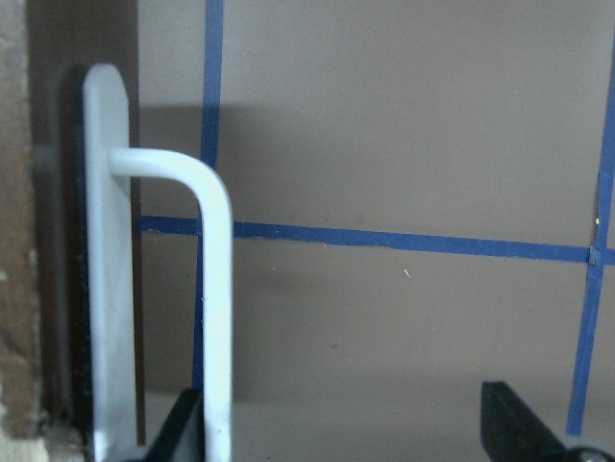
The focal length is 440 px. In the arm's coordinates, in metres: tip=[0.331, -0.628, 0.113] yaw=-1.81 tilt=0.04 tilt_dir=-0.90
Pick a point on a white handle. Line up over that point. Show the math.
White handle: at (216, 288)
Going straight down, the gripper lands at: (325, 316)
Error right in the image: about -0.039 m
Error up in the image: about 0.045 m
Image right, in the arm's axes = (cos(yaw), sin(yaw)) = (cos(-1.81), sin(-1.81)) = (-0.237, -0.972)
Image up, in the arm's axes = (-sin(yaw), cos(yaw)) = (0.972, -0.237)
Move = error right * image right + error up * image up = -0.039 * (-0.237, -0.972) + 0.045 * (0.972, -0.237) = (0.053, 0.027) m
New position = tip + move = (0.331, -0.628) + (0.053, 0.027) = (0.384, -0.601) m
Distance to move = sqrt(0.053^2 + 0.027^2) = 0.059 m
Already lined up (within 0.02 m)? 0.059 >= 0.02, so no
